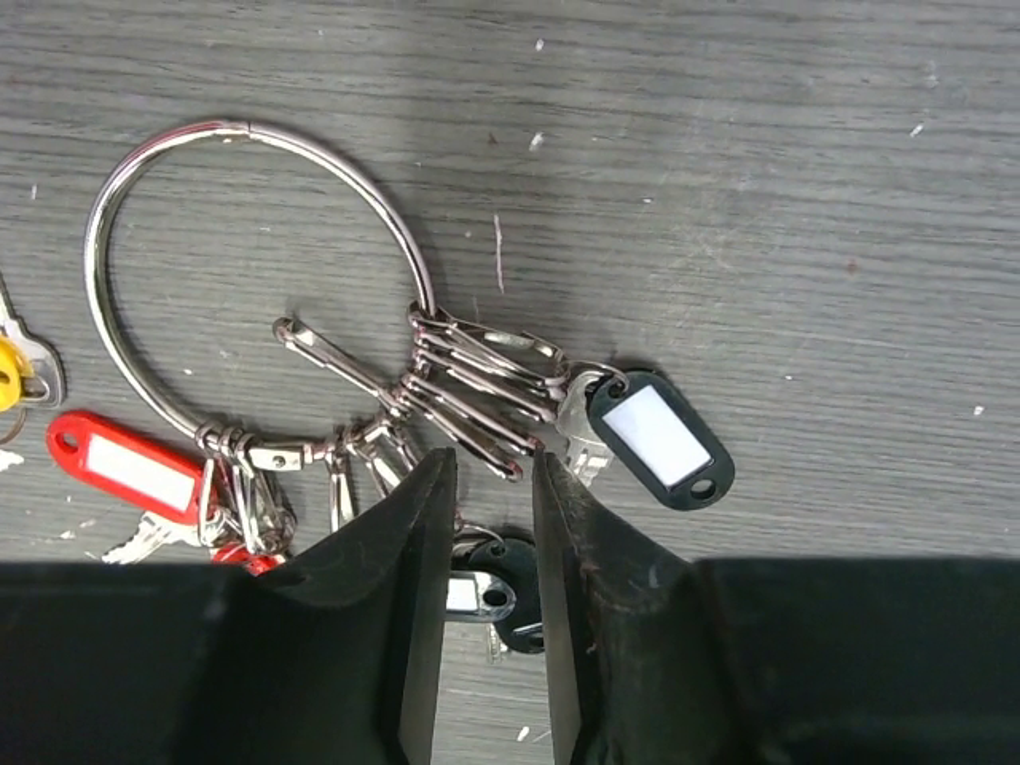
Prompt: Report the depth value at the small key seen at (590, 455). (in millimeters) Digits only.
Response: 162

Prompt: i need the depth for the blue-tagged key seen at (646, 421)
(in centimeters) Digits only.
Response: 15.3

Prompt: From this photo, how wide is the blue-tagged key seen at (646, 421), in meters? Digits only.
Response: 0.022

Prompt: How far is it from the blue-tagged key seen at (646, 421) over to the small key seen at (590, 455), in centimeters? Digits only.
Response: 1.8

